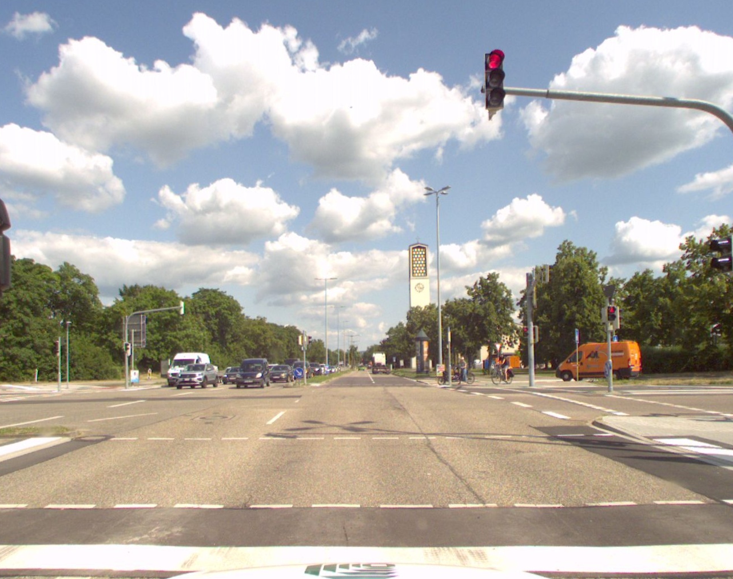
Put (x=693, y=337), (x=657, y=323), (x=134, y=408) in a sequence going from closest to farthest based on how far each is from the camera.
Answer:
(x=134, y=408)
(x=693, y=337)
(x=657, y=323)

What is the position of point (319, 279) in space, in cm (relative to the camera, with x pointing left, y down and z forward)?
(506, -87, 5831)

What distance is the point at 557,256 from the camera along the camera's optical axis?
58.0 metres

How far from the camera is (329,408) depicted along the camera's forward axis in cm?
1589

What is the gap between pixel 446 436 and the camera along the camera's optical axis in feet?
33.7

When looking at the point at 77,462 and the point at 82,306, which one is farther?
the point at 82,306

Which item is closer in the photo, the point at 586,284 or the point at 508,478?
the point at 508,478

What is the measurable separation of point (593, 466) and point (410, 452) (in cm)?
261

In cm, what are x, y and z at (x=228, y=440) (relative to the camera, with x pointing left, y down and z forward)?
(257, 274, 989)

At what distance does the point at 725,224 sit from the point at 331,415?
34.5 metres

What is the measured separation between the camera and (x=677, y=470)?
23.2 ft

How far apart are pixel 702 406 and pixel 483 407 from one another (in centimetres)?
568

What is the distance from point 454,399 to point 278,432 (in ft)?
30.3

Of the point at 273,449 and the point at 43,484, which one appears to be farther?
the point at 273,449

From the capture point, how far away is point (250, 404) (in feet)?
56.9

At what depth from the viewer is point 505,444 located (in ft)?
30.3

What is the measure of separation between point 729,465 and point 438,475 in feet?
12.9

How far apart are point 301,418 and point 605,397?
10.6 meters

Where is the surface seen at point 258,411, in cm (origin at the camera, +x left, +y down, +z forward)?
(303, 337, 1506)

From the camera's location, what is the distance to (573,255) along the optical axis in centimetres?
5806

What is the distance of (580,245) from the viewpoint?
58.3 metres

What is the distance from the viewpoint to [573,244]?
190ft

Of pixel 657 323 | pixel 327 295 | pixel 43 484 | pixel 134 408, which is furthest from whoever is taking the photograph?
pixel 327 295
